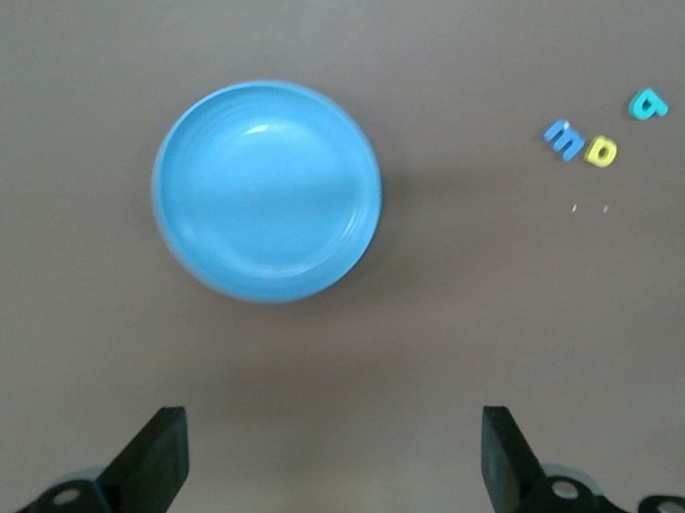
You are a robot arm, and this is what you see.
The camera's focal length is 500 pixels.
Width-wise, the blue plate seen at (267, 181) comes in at 19.8 cm.
